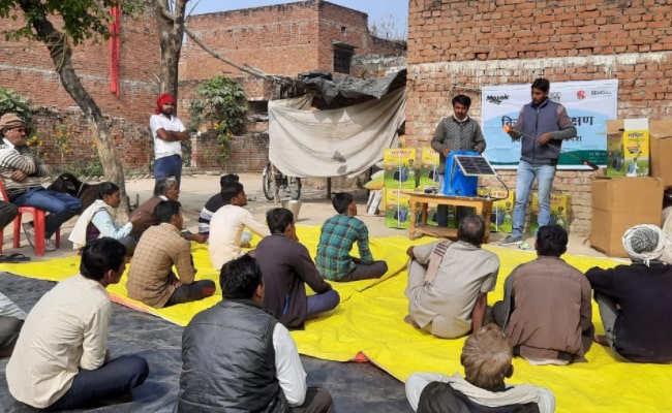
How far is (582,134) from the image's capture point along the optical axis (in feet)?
26.1

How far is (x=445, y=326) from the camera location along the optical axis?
12.7 feet

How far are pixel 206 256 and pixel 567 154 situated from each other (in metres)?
5.04

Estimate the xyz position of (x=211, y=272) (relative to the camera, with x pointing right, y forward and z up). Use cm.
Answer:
(-127, 593, -67)

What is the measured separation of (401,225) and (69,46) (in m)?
5.26

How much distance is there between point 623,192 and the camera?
634 cm

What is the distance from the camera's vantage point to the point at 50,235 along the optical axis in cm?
699

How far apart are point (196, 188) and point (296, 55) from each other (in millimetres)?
13541

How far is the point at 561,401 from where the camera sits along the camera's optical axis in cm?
302

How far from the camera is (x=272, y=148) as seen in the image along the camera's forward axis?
11367mm

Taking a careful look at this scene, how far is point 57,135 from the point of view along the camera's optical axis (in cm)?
1784

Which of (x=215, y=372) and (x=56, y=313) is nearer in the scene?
(x=215, y=372)

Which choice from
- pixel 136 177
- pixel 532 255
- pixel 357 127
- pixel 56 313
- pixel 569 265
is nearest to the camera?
pixel 56 313

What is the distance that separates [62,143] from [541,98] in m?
15.6

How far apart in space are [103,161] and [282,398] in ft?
23.0

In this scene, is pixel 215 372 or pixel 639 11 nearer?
pixel 215 372

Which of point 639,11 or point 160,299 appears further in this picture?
point 639,11

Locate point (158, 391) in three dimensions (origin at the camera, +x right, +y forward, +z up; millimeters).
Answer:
(-982, 3219, -1028)

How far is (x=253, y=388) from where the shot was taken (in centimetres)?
227

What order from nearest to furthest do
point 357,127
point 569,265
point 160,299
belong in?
point 569,265, point 160,299, point 357,127

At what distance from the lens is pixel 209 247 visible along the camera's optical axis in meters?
5.62

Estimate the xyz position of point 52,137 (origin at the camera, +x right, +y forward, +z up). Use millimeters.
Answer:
(-8706, 17828, 2109)

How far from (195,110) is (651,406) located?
71.8 ft
